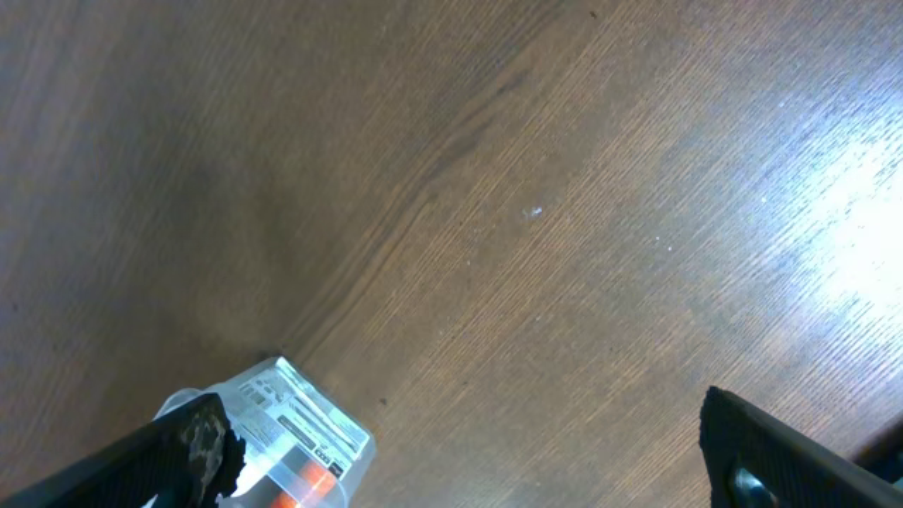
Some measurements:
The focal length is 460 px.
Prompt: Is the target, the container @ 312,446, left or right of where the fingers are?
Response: left

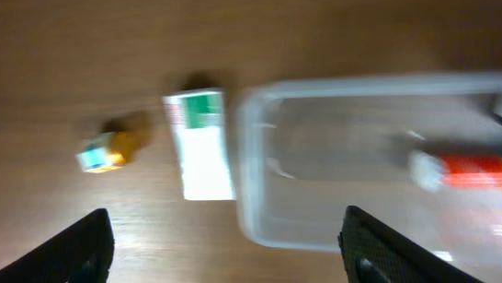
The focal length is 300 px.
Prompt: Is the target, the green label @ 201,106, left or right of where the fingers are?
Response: left

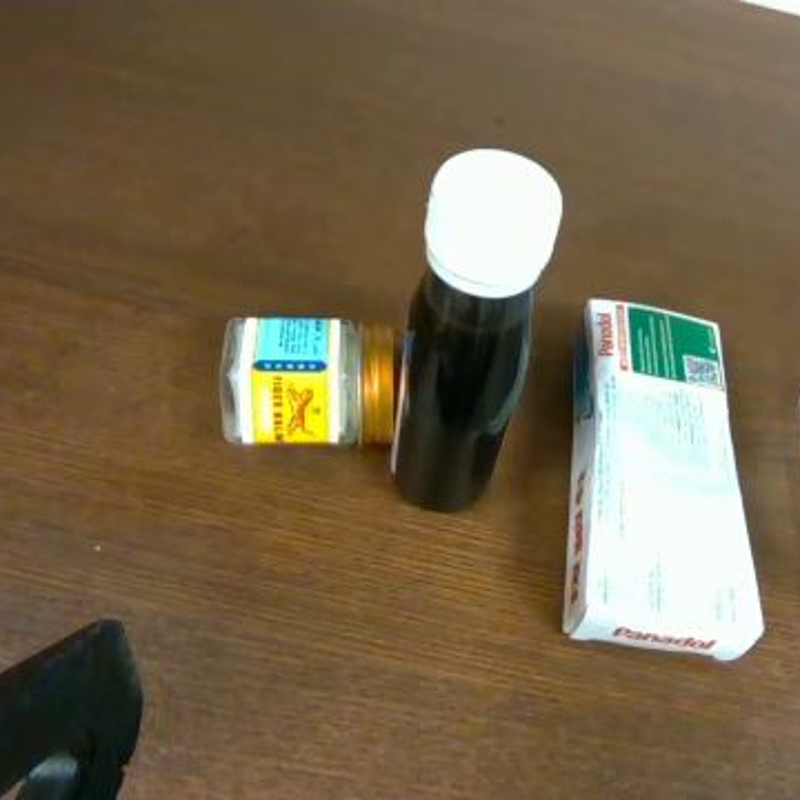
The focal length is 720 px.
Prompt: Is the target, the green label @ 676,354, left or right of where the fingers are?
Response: right

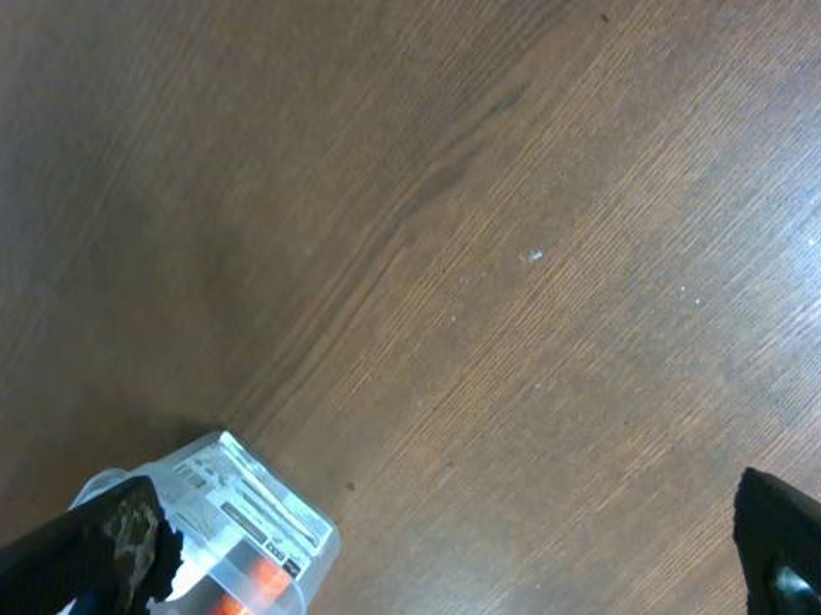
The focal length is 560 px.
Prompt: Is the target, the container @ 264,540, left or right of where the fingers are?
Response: left

